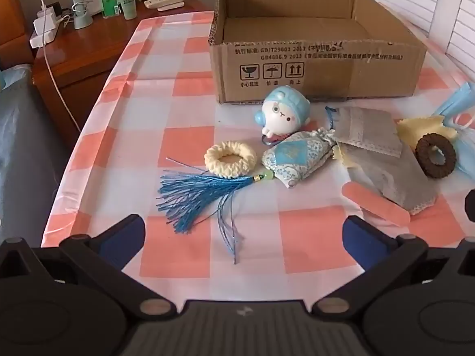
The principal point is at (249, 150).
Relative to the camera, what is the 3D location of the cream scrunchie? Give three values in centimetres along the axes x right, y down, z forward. -0.1, 1.9, 26.8
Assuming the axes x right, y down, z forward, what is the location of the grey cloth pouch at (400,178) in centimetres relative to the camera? 13.8, 2.9, 24.2
